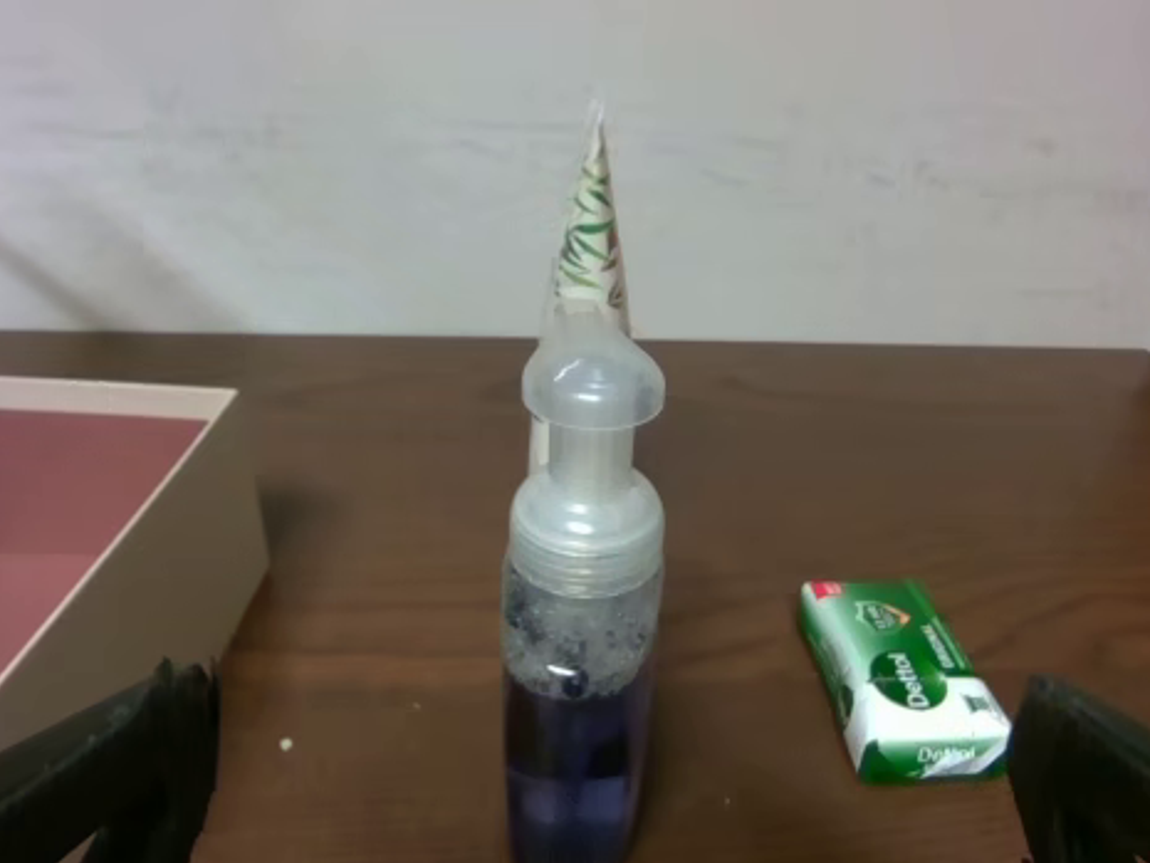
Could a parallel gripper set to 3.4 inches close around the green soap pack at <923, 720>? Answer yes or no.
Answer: Yes.
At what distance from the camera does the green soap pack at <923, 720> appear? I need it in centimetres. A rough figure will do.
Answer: 28
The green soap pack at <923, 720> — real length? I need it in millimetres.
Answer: 84
